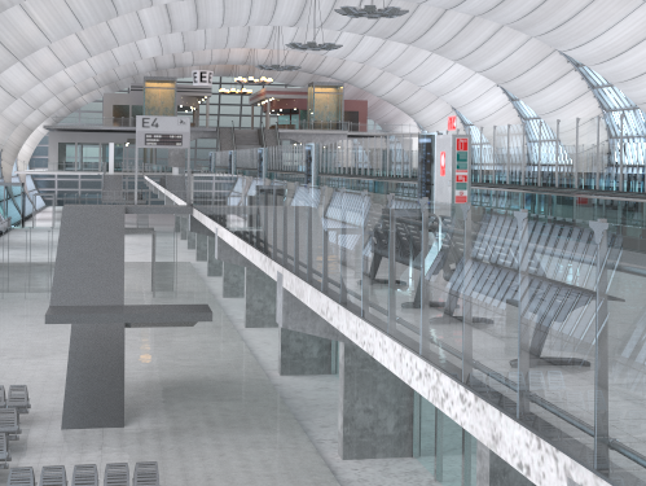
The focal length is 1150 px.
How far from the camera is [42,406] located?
2999cm

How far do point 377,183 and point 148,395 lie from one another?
833 centimetres

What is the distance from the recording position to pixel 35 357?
37.3 m

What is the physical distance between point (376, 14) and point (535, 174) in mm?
39306

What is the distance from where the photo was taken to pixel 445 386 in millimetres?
7186

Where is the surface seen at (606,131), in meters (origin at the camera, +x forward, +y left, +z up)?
(19.63, -4.93, 1.93)

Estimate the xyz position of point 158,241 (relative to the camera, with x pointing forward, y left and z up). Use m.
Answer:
(53.38, 7.52, 0.09)

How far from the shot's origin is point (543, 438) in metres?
5.47

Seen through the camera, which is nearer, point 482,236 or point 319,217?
point 482,236

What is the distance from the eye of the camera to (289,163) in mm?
57808

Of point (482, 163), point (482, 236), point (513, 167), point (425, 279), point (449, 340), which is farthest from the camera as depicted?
point (482, 163)

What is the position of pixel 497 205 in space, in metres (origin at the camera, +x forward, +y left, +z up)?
(20.78, -3.19, 0.68)

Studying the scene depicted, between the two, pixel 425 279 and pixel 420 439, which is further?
pixel 420 439

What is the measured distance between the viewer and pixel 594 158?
2014cm

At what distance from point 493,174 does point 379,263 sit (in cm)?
1716

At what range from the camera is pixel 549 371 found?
5.39 metres

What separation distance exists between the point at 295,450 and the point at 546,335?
811 inches

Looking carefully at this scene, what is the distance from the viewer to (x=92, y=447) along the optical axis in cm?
2576

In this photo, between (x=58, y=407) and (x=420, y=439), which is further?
(x=58, y=407)

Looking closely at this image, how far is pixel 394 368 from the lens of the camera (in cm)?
855

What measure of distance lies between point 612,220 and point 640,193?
2.14 meters

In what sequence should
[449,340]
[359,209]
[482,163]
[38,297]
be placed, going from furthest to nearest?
1. [38,297]
2. [482,163]
3. [359,209]
4. [449,340]

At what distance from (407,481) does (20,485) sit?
24.7ft
